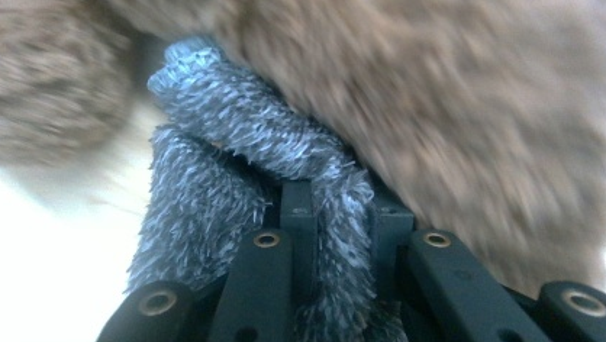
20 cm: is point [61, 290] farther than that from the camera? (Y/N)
N
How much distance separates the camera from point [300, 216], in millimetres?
76 mm, roughly.
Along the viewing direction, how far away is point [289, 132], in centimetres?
Maybe 8.9 cm.
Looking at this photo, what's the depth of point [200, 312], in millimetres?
Its depth is about 62 mm.
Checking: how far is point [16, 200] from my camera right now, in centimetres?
About 12.7 cm from the camera.
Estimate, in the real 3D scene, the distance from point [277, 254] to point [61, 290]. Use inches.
Approximately 4.1 in.
